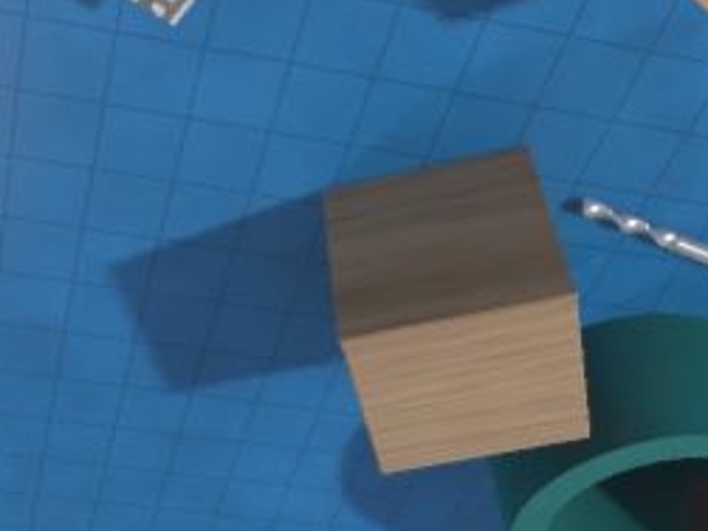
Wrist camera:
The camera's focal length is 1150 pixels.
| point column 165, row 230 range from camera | 0.33m |
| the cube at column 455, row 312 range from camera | 0.29m |
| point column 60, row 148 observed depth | 0.31m |
